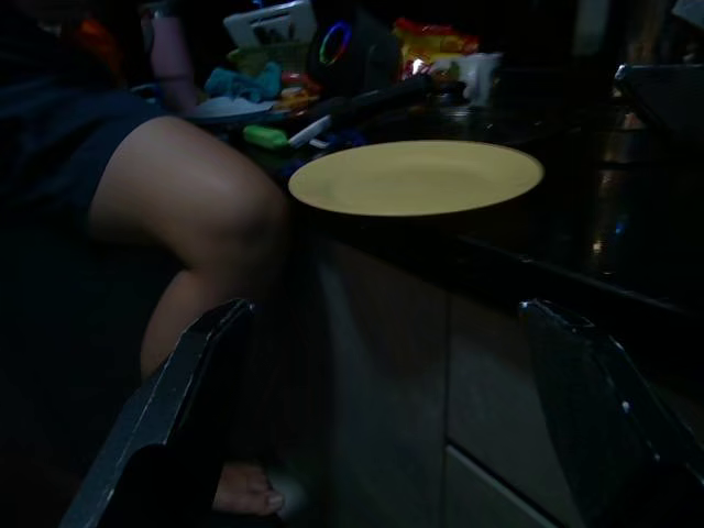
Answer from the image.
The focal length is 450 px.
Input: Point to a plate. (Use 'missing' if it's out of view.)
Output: 416,175
